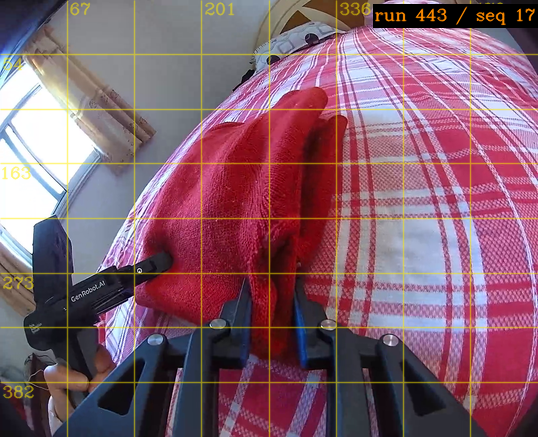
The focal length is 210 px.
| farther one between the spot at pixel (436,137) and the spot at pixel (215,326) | the spot at pixel (436,137) |
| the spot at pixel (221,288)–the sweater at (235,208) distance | 5.2 centimetres |
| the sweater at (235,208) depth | 13.3 centimetres |
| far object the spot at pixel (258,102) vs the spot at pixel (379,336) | the spot at pixel (258,102) |
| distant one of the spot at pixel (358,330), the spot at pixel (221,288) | the spot at pixel (221,288) |
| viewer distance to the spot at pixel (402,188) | 12.0 centimetres |
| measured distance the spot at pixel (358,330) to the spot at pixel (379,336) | 1.2 centimetres |
